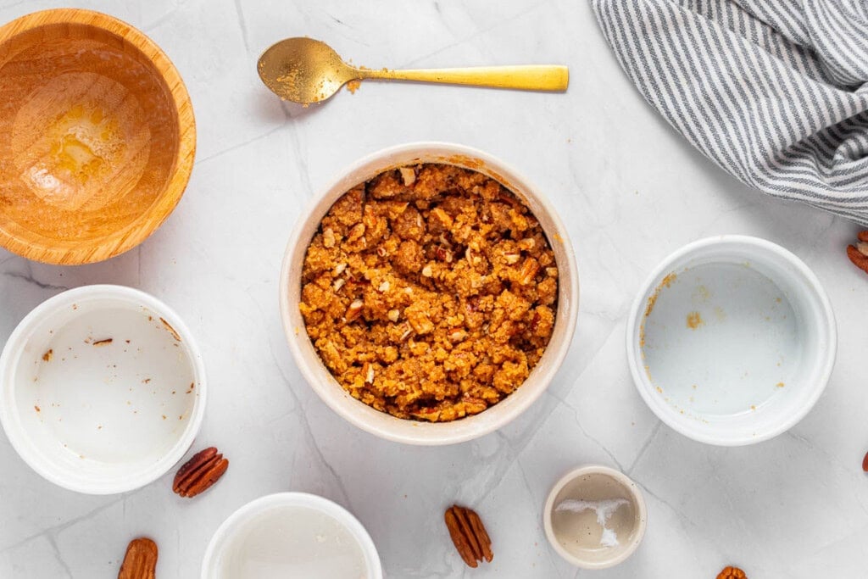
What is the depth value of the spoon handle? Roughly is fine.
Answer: Roughly 64 cm.
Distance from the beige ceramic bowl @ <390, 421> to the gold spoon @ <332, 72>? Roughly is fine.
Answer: Roughly 18 cm.
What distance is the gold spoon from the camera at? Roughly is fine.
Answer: Roughly 63 cm.
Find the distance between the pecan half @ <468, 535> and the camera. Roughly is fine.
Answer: Roughly 64 cm.
